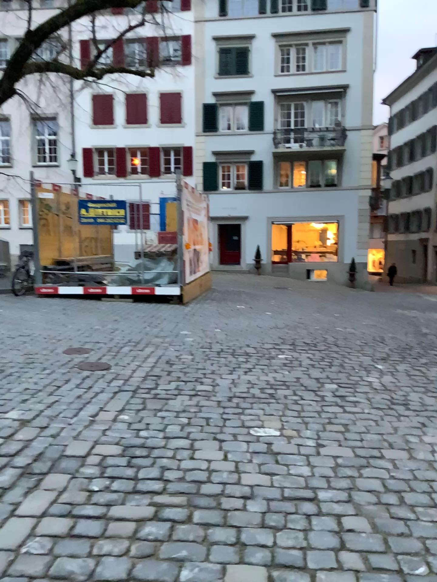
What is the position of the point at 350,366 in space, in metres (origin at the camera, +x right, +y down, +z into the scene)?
(1.34, 0.82, 4.87)

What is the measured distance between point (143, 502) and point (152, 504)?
2.0 inches

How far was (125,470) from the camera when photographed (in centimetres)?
267

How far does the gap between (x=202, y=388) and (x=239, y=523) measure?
196 centimetres

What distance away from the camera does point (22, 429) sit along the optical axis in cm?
317

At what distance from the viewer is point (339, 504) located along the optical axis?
236 cm

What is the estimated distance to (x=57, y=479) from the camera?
2555 millimetres

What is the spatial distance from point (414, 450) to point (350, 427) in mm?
467

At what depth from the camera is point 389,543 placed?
208 centimetres

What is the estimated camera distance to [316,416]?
355 cm

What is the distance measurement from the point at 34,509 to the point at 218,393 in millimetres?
1958

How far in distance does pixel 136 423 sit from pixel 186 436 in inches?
16.3

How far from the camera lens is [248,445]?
302 cm

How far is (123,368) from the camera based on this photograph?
462 centimetres

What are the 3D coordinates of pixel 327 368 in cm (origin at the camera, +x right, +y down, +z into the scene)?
(110, 84, 480)

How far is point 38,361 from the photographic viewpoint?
4754mm

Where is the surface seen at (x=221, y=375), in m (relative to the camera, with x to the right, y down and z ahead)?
(0.03, 0.85, 4.54)
